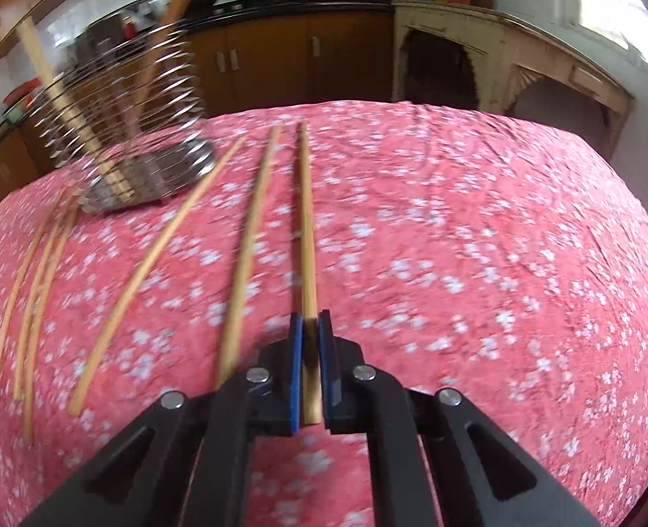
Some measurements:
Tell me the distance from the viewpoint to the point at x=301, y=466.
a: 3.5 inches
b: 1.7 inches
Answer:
a
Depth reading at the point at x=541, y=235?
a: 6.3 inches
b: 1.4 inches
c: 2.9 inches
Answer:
a
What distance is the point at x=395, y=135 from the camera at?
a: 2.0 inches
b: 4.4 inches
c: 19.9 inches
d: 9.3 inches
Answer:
d
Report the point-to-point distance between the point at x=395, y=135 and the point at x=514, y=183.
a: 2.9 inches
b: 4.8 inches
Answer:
b
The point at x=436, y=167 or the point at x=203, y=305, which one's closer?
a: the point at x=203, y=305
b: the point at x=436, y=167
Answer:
a
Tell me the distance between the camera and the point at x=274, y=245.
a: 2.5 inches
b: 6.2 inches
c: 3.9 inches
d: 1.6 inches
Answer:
b
